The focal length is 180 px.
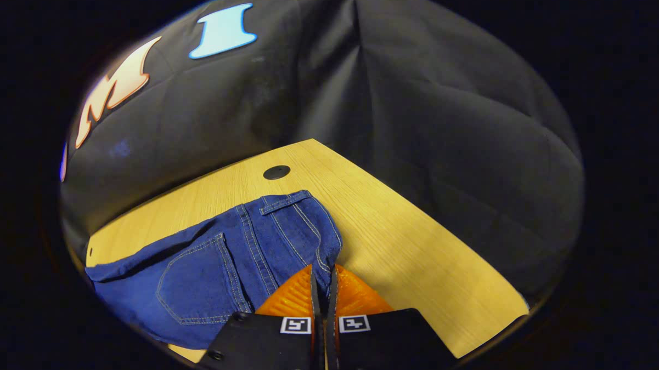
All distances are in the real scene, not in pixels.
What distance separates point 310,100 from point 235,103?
0.628 ft

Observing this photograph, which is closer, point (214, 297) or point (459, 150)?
point (214, 297)

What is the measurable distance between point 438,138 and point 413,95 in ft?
0.54

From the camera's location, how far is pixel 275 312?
6.6 cm

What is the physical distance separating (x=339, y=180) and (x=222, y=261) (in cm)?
21.6

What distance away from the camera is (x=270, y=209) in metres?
0.22

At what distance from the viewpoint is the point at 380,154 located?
0.60 m

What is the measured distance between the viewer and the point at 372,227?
194mm

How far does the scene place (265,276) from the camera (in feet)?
0.46

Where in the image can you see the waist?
(290, 228)

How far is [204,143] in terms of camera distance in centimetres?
30.6

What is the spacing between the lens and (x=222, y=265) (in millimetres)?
149

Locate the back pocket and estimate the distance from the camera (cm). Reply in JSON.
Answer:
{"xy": [197, 277], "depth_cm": 12.9}

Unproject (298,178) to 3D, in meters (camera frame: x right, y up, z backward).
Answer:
(-0.054, 0.013, -0.297)

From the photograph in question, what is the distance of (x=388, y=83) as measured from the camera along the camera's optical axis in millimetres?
437

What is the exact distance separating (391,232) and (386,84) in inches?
19.83

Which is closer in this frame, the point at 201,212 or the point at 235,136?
the point at 201,212

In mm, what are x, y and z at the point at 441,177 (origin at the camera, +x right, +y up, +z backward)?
(354, 32, -473)

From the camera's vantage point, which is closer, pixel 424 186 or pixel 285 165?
pixel 285 165
